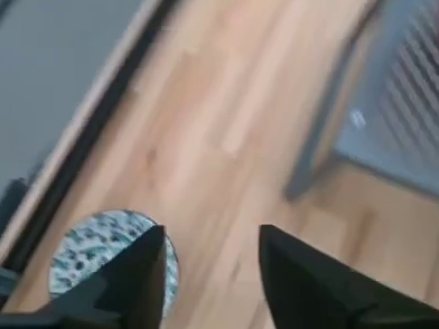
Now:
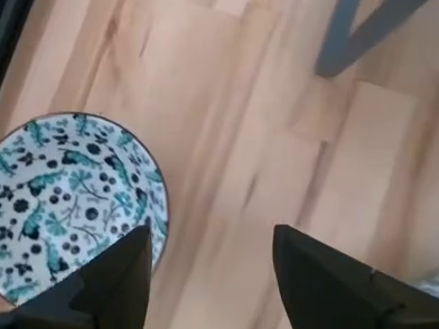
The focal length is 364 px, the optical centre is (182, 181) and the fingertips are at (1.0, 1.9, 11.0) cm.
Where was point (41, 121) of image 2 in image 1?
[104, 213]
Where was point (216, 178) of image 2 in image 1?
[212, 261]
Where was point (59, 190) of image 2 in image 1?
[105, 258]
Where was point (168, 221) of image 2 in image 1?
[177, 286]
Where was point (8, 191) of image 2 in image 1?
[74, 255]
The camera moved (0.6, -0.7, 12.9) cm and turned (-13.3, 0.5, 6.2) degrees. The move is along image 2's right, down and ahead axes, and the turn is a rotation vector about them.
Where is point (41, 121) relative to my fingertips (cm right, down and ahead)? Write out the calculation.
Same point in image 1: (104, 213)
Lens distortion: small
Without the rotation = (104, 213) rotated by (13.3, -0.5, -6.2) degrees = (100, 137)
Disparity in x = 100 - 41 = 59 px
Pixels from centre = 100 - 182 = -82 px
Depth = (focal length · move right - pixels from centre · move ahead) / disparity = (364 · 0.6 - (-82) · 12.9) / 59 = (218.4 - (-1057.8)) / 59 = 1276.2 / 59 = 21.6 cm
Right of the camera = (x - centre x) · depth / focal length = (41 - 182) · 21.6 / 364 = -8.4 cm
Down from the camera = (y - centre y) · depth / focal length = (121 - 181) · 21.6 / 364 = -3.6 cm
Offset = (right, down, depth) - fingertips = (-8.4, -3.6, 21.6) - (1.0, 1.9, 11.0) = (-9.4, -5.5, 10.6) cm
Between the fingers? no
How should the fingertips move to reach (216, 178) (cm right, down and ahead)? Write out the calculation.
Same point in image 1: (212, 261)
Lens distortion: small
Without the rotation = (212, 261) rotated by (13.3, -0.5, -6.2) degrees = (212, 172)
Disparity in y = 172 - 178 = -6 px, too small to triangulate
Depth by eye ≈ 25.8 cm
Right of the camera = (x - centre x) · depth / focal length = (216 - 182) · 25.8 / 364 = 2.4 cm
Down from the camera = (y - centre y) · depth / focal length = (178 - 181) · 25.8 / 364 = -0.2 cm
Offset = (right, down, depth) - fingertips = (2.4, -0.2, 25.8) - (1.0, 1.9, 11.0) = (1.4, -2.1, 14.8) cm
Between the fingers? no
